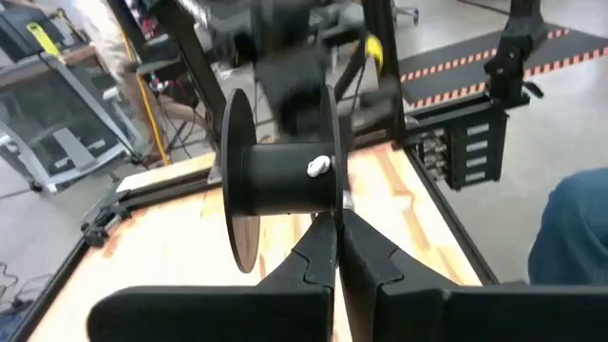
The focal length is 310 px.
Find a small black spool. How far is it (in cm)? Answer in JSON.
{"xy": [269, 186], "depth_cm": 12.2}
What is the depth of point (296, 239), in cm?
53.1
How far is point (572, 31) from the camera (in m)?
2.418
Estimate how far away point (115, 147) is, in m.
1.876
